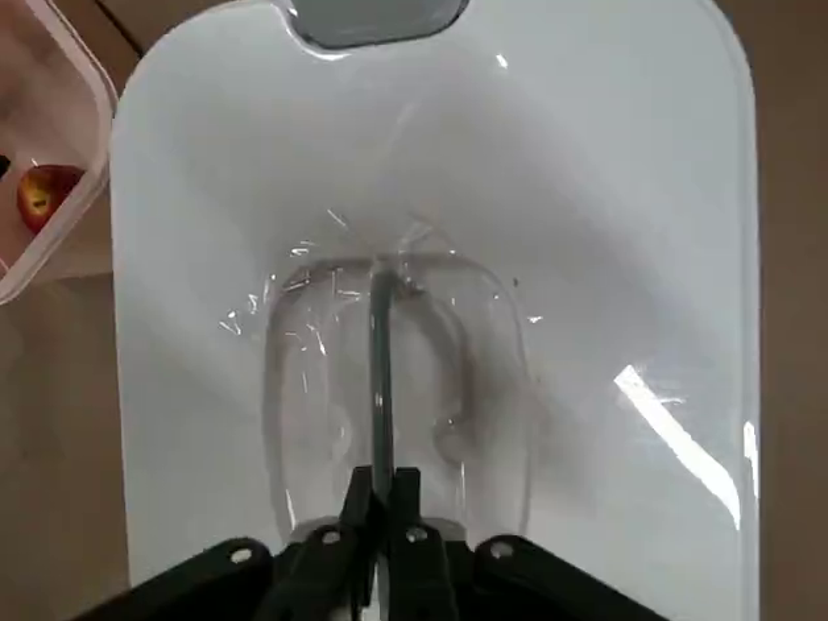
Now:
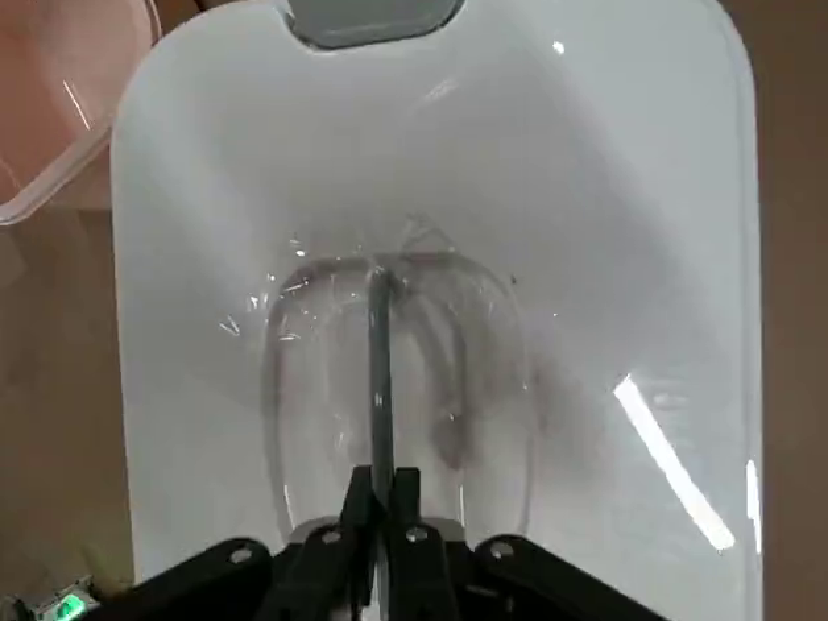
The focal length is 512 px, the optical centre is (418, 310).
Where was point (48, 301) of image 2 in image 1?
[50, 373]
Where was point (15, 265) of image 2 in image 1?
[13, 345]
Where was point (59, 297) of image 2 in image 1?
[61, 367]
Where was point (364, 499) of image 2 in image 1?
on the gripper
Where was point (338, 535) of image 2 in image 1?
on the gripper
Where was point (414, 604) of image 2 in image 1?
on the gripper
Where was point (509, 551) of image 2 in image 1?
on the gripper
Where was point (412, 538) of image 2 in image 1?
on the gripper
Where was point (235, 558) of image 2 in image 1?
on the gripper
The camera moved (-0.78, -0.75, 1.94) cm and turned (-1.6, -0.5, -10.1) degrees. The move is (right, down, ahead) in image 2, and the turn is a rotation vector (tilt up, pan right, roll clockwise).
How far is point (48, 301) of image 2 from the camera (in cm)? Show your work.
Match in image 1: (50, 373)
Lens distortion: small
Without the rotation = (50, 373) rotated by (1.6, 0.5, 10.1) degrees = (53, 294)
Parallax in y = 294 - 301 = -7 px, too small to triangulate
Estimated depth: about 56.4 cm
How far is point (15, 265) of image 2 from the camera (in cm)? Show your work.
Match in image 1: (13, 345)
Lens distortion: small
Without the rotation = (13, 345) rotated by (1.6, 0.5, 10.1) degrees = (21, 260)
Parallax in x = 21 - 15 = 6 px, too small to triangulate
Estimated depth: about 57.4 cm
